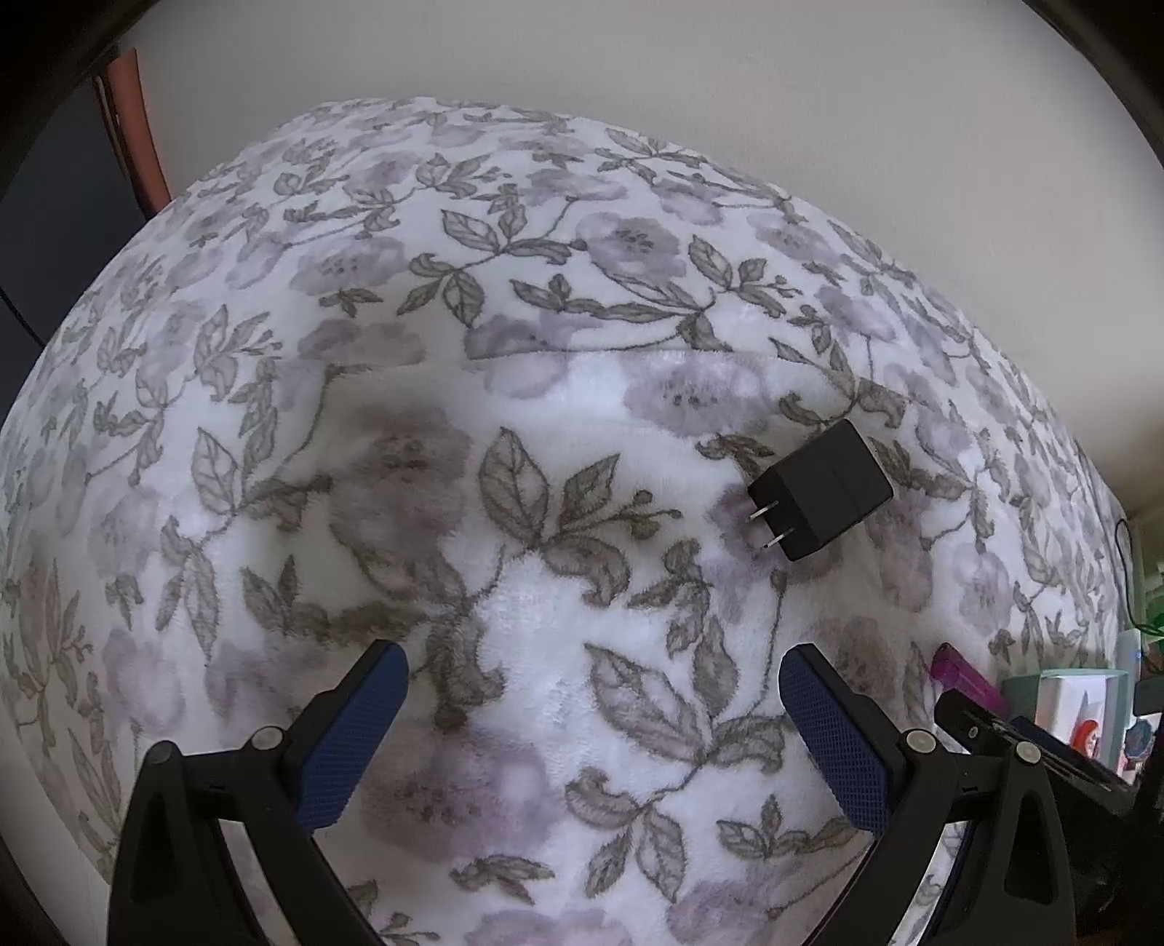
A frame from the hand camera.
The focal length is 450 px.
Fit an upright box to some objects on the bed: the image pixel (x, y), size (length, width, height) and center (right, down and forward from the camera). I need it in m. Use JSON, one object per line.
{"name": "black power adapter", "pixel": [815, 493], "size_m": [0.056, 0.038, 0.028], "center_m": [0.096, 0.007, 0.167]}

